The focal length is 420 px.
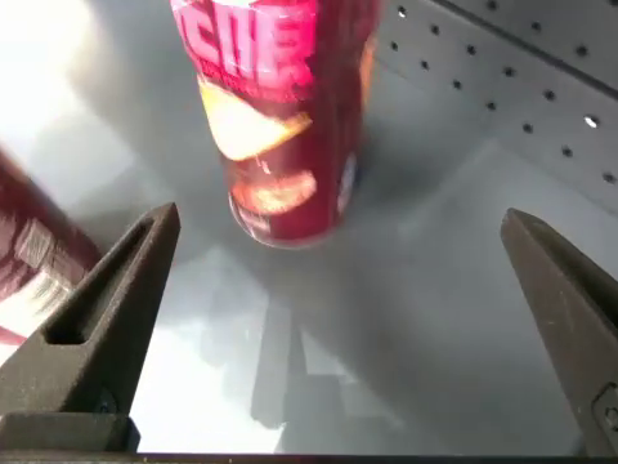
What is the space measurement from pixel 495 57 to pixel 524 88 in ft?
0.074

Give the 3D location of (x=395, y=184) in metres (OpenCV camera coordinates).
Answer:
(0.051, -0.028, 0.250)

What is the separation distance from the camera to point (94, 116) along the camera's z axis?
298 mm

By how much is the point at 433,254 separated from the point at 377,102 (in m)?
0.114

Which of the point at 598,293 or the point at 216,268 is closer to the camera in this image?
the point at 598,293

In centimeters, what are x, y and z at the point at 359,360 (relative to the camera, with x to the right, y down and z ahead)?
(2.4, 6.1, 20.1)

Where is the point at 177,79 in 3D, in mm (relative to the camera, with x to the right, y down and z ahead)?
(-99, -115, 316)

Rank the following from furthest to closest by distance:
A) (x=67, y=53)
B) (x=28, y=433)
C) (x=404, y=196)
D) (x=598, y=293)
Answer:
(x=67, y=53) → (x=404, y=196) → (x=598, y=293) → (x=28, y=433)

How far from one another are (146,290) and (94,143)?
8.96 inches

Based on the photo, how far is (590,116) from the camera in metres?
0.202

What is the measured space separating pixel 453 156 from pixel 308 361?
15.2cm

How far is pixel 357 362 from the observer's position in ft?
0.660

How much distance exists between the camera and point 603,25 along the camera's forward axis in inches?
6.86

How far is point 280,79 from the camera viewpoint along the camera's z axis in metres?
0.132

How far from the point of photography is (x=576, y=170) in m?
0.226

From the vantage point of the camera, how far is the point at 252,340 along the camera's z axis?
8.27 inches

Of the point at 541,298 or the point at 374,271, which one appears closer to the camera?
the point at 541,298

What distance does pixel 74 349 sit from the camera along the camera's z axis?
0.245ft

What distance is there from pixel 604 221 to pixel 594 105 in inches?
2.66

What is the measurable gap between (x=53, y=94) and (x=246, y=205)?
8.05 inches

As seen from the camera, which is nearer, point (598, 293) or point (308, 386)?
point (598, 293)

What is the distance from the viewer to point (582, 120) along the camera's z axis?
207mm

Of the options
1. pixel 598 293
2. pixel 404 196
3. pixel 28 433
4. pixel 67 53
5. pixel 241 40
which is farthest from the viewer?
pixel 67 53
